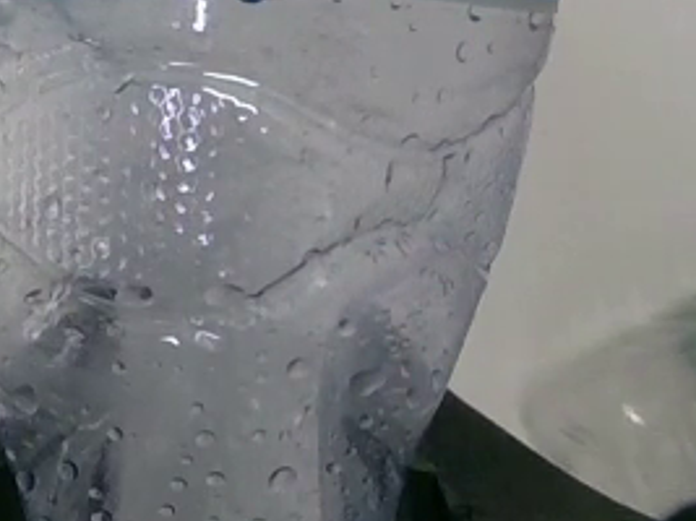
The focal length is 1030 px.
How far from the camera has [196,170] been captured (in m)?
0.082

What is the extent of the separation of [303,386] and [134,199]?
21 millimetres

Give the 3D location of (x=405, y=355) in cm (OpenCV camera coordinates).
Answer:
(0.5, 0.9, 9.5)

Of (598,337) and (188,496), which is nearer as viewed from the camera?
(188,496)

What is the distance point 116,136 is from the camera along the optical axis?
0.270 ft

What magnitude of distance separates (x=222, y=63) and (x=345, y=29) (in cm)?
1.1

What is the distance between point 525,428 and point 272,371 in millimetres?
320

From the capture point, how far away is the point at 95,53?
0.082 metres

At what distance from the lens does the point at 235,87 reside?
8.2cm

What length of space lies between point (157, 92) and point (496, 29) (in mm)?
30

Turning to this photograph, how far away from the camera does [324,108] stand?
0.278 ft

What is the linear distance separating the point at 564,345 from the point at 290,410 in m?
0.327

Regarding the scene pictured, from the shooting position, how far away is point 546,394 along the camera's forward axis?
0.397m

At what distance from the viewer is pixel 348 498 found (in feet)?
0.306

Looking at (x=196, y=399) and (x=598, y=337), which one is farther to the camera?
(x=598, y=337)

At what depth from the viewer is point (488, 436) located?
0.318 feet

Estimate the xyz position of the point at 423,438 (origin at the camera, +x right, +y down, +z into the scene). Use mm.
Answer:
(7, 16, 94)

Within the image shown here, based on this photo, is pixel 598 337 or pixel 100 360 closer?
pixel 100 360

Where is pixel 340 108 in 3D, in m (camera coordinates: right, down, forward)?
(-0.001, -0.013, 0.085)

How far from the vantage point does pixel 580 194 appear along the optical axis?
411 millimetres

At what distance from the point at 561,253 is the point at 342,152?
1.085ft
